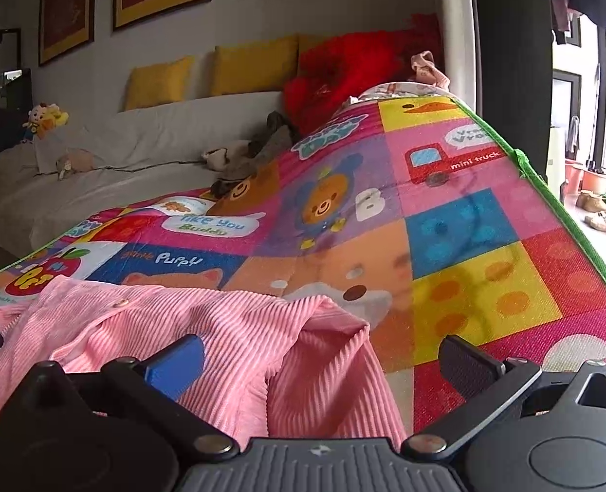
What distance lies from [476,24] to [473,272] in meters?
0.898

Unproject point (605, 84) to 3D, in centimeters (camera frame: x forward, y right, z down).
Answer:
(225.5, 281.0, -155.4)

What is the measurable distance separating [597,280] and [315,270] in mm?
275

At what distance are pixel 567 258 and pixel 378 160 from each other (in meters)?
0.295

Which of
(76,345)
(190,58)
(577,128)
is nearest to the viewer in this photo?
(76,345)

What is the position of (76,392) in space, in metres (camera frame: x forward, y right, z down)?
(0.067, -0.053, 0.033)

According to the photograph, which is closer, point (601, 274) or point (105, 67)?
point (601, 274)

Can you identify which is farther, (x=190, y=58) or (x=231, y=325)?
(x=190, y=58)

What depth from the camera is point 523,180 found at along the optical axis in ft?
1.019

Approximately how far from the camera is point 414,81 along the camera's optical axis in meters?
0.893

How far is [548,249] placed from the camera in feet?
0.732

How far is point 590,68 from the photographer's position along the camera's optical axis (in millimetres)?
2321

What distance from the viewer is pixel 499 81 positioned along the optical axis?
33.91 inches

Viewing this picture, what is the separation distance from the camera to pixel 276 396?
20.8cm

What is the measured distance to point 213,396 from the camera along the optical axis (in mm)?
176

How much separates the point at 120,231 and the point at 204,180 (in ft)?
2.023

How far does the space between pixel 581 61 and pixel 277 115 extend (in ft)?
10.554

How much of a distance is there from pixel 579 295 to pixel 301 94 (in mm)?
1148

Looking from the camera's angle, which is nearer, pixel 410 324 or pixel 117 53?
pixel 410 324

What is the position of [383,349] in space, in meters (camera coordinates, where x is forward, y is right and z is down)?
(0.234, 0.054, 0.070)

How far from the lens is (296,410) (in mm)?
192

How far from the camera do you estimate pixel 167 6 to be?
4.770ft

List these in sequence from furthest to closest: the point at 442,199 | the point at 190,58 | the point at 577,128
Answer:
the point at 577,128, the point at 190,58, the point at 442,199
